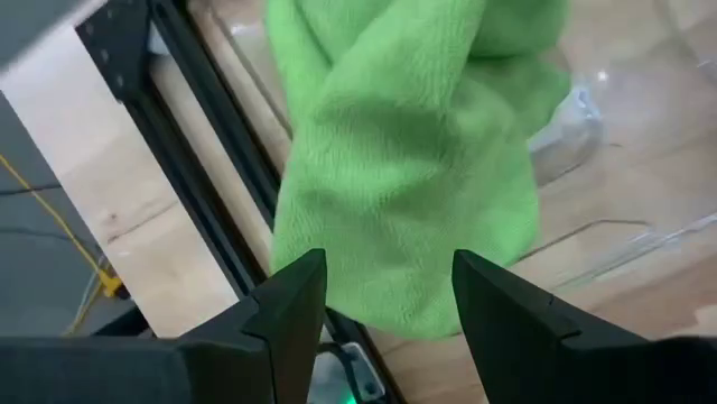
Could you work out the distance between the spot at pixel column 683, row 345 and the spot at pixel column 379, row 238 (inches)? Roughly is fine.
4
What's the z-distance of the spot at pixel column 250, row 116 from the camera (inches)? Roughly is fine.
11
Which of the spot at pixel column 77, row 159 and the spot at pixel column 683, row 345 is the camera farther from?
spot at pixel column 77, row 159
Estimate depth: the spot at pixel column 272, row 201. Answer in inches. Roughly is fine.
11
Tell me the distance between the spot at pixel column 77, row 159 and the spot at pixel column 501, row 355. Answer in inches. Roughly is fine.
15
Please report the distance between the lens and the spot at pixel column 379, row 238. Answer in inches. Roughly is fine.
6
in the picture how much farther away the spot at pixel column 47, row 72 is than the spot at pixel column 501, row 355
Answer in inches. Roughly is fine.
9
